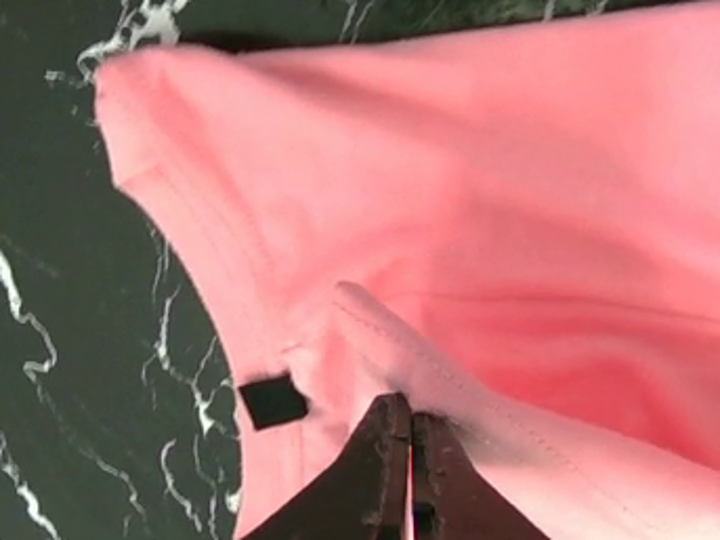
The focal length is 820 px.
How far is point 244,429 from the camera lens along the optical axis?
0.27m

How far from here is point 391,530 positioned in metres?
0.08

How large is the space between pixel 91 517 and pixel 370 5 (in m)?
0.23

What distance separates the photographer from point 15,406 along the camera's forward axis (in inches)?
12.34

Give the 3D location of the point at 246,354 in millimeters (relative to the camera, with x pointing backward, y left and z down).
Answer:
(-252, 34, 26)

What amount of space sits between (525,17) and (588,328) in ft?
0.25

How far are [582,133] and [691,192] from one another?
0.03 meters

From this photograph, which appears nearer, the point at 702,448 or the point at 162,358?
the point at 702,448

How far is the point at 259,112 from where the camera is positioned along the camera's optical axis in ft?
0.68

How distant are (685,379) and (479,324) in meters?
0.05

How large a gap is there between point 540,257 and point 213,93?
91 mm

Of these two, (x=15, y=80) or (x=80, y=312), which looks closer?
(x=15, y=80)

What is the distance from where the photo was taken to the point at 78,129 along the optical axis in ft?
0.81

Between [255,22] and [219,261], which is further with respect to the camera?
[219,261]

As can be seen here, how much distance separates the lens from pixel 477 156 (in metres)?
0.20

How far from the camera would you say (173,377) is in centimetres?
27.5

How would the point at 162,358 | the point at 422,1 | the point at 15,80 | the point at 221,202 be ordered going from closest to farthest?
1. the point at 422,1
2. the point at 221,202
3. the point at 15,80
4. the point at 162,358

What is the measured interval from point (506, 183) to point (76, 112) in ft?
0.42

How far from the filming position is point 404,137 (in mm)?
199

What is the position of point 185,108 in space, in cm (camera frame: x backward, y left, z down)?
(-21.2, 4.3, -4.0)

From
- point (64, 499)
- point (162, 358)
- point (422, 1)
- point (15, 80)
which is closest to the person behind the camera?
point (422, 1)

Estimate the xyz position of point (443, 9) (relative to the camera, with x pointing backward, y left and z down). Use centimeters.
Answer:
(-19.0, -2.0, -6.0)

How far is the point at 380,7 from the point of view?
196 millimetres
